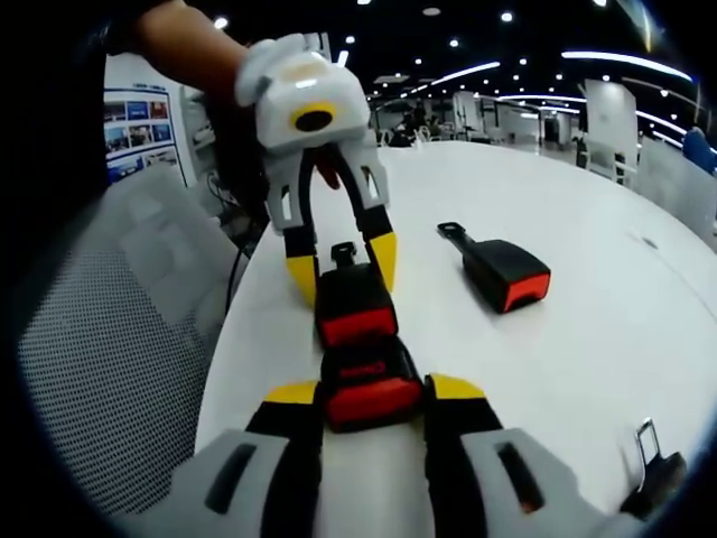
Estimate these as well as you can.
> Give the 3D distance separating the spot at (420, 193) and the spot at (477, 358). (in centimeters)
roughly 35.1 cm
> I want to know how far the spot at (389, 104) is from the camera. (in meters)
roughly 4.830 m
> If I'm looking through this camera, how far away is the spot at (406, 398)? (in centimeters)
roughly 9.9 cm
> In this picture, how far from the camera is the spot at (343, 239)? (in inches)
roughly 11.7 in
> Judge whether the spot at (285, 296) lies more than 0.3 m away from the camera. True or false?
false
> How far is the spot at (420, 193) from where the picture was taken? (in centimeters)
roughly 41.4 cm
